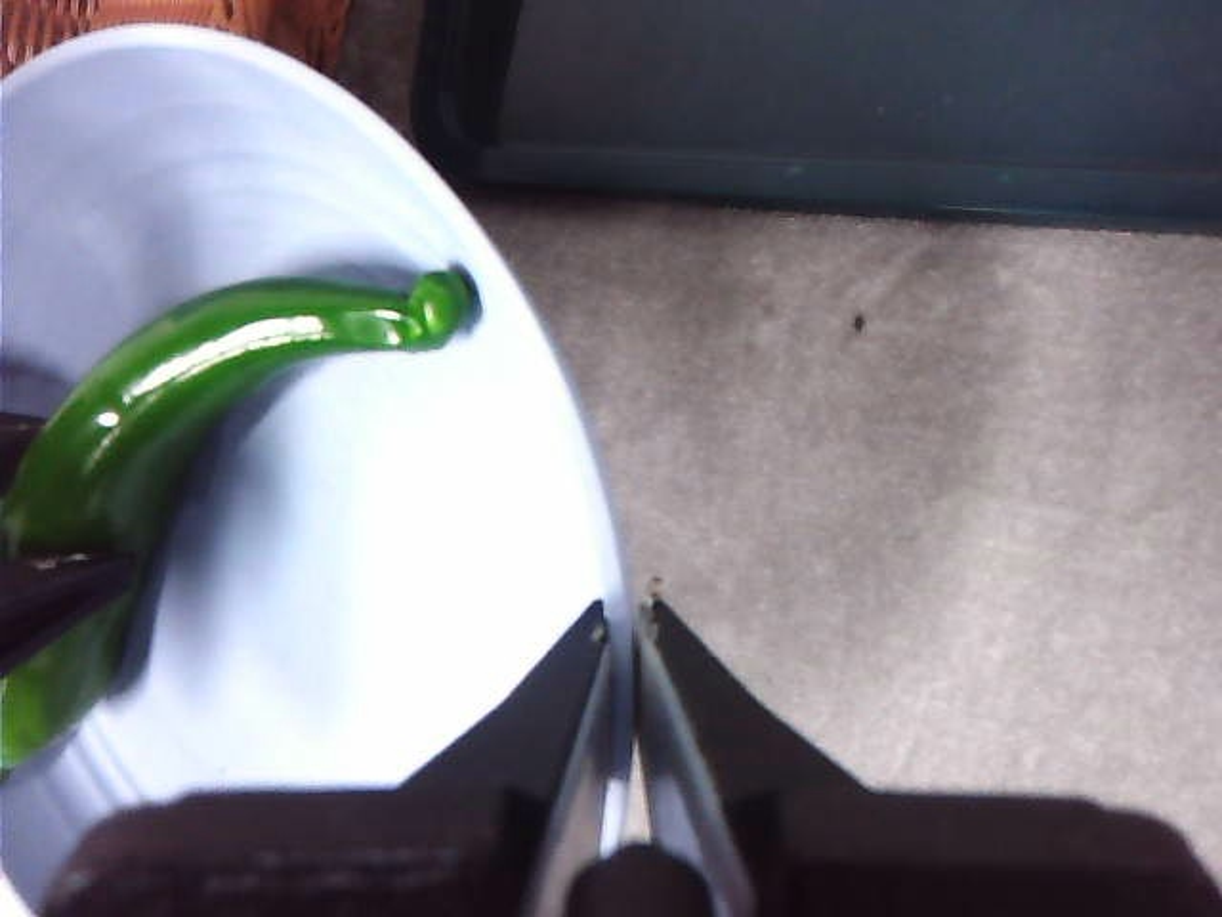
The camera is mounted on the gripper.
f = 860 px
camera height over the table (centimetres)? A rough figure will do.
~22 centimeters

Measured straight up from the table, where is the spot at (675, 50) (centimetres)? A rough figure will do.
~0 centimeters

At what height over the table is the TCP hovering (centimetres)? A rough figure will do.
~11 centimeters

